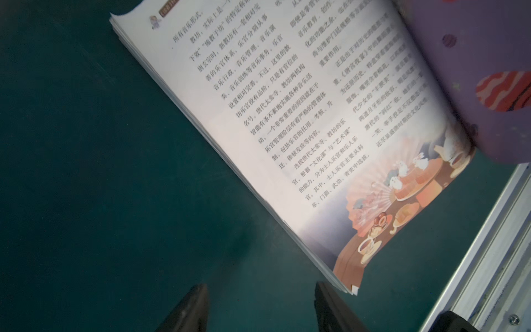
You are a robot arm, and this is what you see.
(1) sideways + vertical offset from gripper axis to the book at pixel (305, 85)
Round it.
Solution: 0.03 meters to the right, then 0.08 meters up
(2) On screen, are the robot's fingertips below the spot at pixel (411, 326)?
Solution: no
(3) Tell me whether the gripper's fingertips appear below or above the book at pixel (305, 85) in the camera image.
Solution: below
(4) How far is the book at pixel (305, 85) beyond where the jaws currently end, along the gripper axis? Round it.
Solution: approx. 0.09 meters
